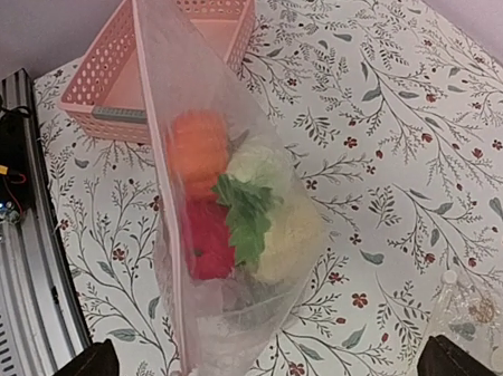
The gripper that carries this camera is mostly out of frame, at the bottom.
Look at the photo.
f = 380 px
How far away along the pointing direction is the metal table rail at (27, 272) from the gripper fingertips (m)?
0.247 metres
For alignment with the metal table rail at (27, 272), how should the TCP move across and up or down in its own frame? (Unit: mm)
294 millimetres left, 200 millimetres down
